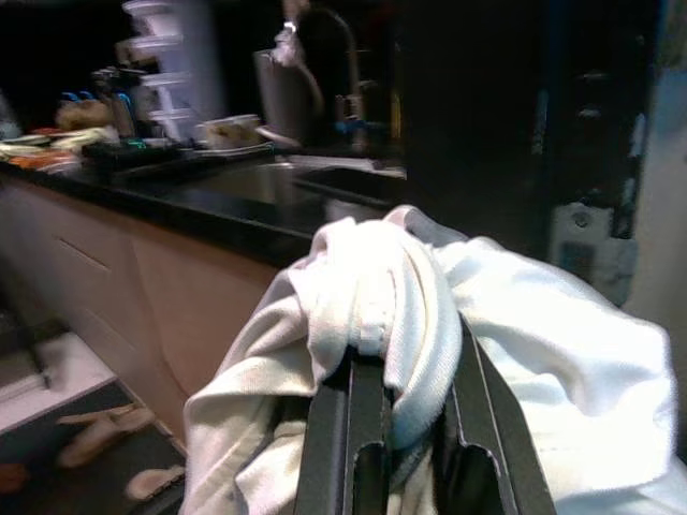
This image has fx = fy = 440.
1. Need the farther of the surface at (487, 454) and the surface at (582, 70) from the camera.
The surface at (582, 70).
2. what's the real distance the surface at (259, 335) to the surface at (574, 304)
79 mm.
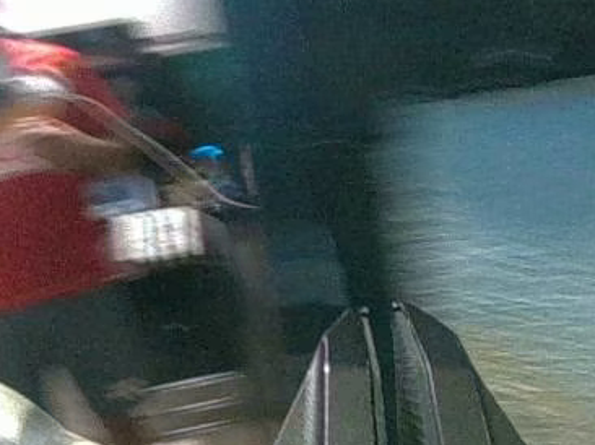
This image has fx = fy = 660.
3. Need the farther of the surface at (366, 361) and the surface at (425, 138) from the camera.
The surface at (425, 138).
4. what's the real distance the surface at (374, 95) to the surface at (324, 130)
10 mm.
